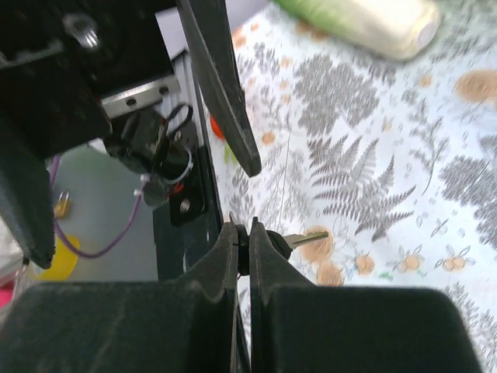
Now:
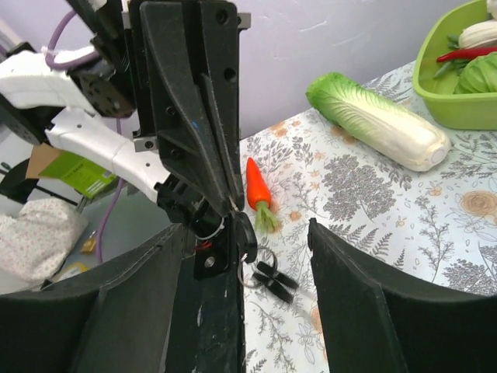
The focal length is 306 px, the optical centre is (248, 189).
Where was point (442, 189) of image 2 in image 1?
[432, 77]
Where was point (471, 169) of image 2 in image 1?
[467, 44]
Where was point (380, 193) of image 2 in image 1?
[361, 95]
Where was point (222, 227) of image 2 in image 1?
[191, 165]
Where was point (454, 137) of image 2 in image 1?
[445, 6]
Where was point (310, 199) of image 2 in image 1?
[282, 116]
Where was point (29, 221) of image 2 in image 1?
out of view
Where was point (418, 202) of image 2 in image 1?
[406, 97]
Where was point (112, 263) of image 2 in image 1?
on the gripper
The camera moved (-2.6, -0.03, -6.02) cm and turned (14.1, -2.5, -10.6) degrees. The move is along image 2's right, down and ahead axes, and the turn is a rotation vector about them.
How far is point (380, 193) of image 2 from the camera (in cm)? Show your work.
Match in image 1: (361, 95)
Lens distortion: small
Without the rotation = (361, 95) rotated by (-14.1, 2.5, 10.6) degrees = (380, 195)
Shift in y = 195 - 193 = 2 px, too small to triangulate
Depth ≈ 45.5 cm
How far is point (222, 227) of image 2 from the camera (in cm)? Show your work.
Match in image 1: (191, 165)
Lens distortion: small
Without the rotation = (191, 165) rotated by (-14.1, 2.5, 10.6) degrees = (203, 231)
Shift in x = 203 - 222 = -19 px
Pixels from centre = 203 - 248 = -45 px
Depth = (focal length * move right - pixels from centre * move ahead) / shift = (306 * (-2.6) - (-45) * (-6.02)) / (-19) = (-795.6 - 270.9) / (-19) = -1066.5 / (-19) = 56.1 cm
